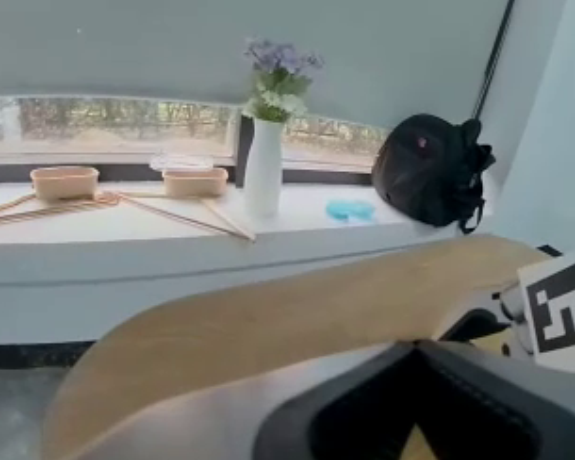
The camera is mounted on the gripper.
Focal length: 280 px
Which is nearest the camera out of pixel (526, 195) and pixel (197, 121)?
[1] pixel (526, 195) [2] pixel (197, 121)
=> 2
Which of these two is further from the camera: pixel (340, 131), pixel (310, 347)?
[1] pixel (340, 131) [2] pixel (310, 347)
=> 1
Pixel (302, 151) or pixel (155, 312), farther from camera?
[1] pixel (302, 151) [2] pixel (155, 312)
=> 1
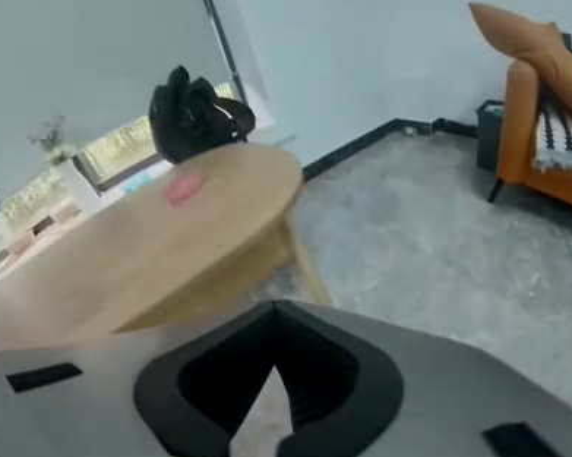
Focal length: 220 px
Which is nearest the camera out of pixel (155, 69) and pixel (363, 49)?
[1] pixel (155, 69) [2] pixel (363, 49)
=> 1
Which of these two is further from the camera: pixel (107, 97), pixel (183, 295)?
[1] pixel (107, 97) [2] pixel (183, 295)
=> 1
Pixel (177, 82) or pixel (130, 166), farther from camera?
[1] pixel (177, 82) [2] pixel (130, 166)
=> 2
